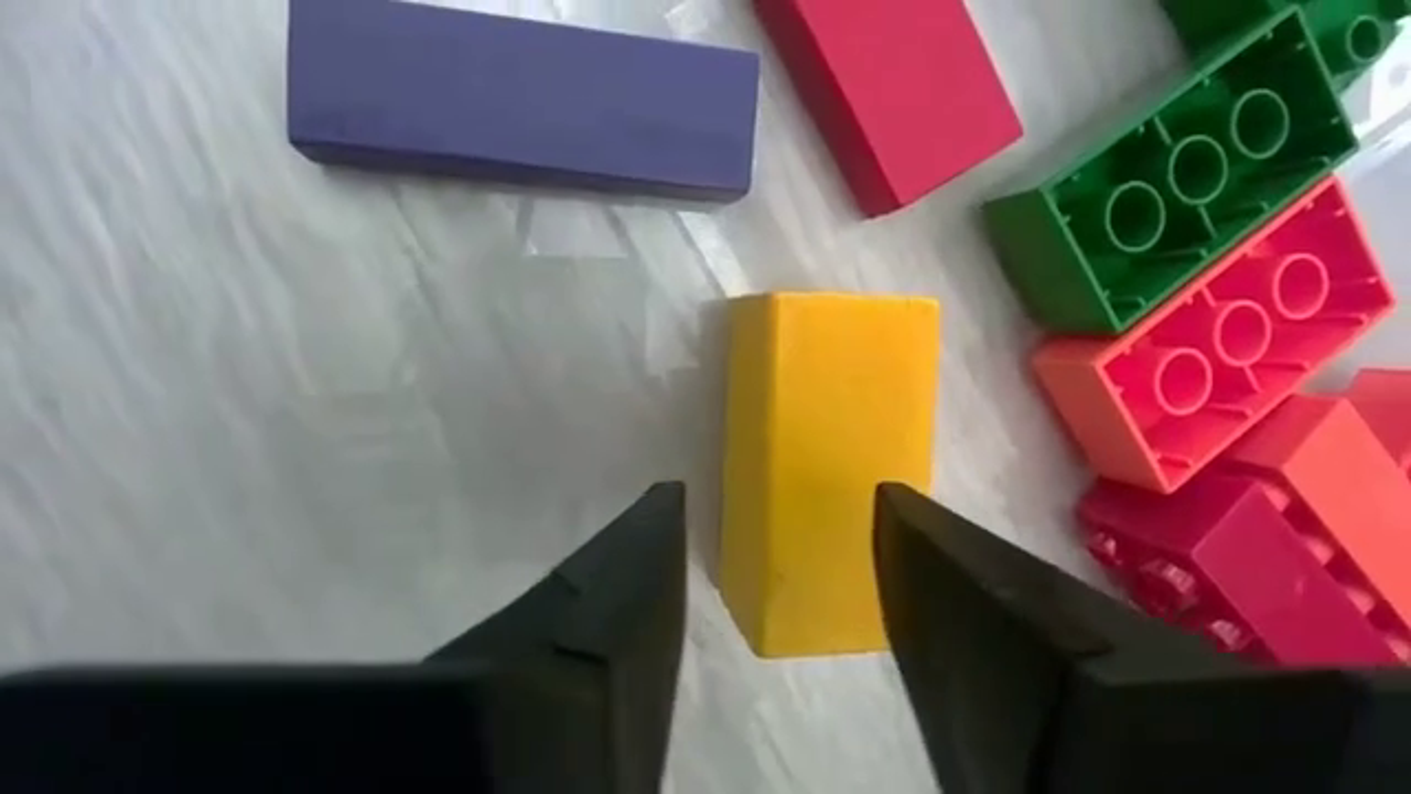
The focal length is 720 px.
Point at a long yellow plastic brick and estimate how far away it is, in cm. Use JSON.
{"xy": [834, 353], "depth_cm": 11.4}
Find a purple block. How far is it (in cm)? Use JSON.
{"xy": [444, 91], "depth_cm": 11.4}
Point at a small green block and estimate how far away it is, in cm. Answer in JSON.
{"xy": [1218, 146], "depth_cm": 13.1}
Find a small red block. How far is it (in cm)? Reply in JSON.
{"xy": [889, 65], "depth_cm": 12.7}
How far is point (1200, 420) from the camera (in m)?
0.140
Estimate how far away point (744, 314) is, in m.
0.131
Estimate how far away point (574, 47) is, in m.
0.118
